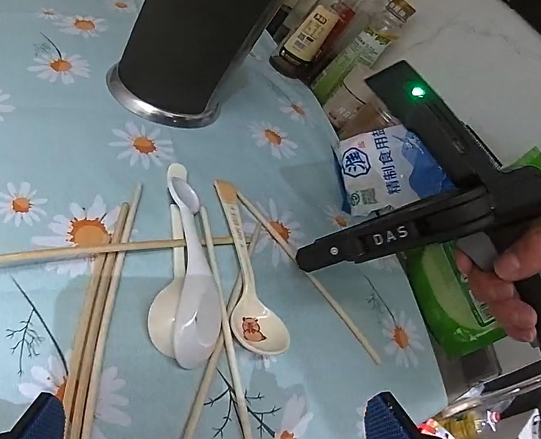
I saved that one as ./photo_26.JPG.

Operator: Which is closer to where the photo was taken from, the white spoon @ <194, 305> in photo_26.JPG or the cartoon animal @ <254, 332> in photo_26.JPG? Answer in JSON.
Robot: {"result": "white spoon"}
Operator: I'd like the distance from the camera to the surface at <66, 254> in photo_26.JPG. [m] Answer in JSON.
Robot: {"result_m": 0.20}
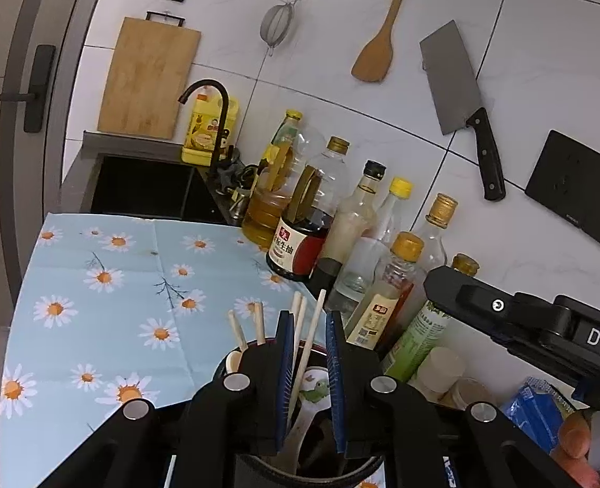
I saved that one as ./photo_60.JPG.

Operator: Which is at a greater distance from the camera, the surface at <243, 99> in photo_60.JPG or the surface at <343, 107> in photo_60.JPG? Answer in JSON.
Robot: {"result": "surface at <243, 99> in photo_60.JPG"}
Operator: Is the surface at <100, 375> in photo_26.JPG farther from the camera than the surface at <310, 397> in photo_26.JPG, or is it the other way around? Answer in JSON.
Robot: {"result": "surface at <310, 397> in photo_26.JPG"}
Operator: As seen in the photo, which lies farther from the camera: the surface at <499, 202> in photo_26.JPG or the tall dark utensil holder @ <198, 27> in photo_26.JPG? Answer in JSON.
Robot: {"result": "tall dark utensil holder @ <198, 27> in photo_26.JPG"}
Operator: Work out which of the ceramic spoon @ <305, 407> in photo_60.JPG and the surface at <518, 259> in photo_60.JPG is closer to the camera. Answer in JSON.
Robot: {"result": "ceramic spoon @ <305, 407> in photo_60.JPG"}
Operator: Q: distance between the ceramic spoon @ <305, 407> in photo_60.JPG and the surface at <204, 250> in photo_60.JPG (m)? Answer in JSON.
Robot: {"result_m": 0.42}
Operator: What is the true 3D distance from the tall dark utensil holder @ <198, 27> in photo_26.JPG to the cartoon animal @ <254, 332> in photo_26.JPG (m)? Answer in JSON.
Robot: {"result_m": 0.23}
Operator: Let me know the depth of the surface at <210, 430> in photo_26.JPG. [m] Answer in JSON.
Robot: {"result_m": 0.19}
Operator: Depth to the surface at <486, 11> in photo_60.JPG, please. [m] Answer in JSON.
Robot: {"result_m": 0.34}
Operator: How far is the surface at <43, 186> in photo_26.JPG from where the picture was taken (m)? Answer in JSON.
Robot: {"result_m": 0.22}
